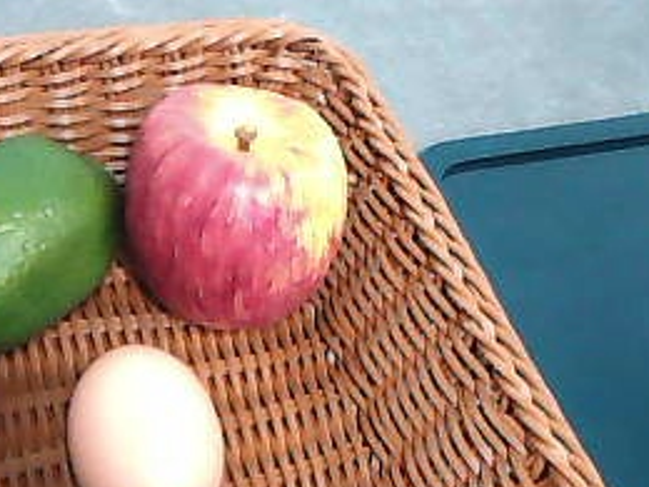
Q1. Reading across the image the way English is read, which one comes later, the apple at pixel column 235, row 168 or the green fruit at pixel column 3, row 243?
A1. the apple

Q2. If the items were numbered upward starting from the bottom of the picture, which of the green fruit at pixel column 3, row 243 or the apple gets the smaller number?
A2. the green fruit

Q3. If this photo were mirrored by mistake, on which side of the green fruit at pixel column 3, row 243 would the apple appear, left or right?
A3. left

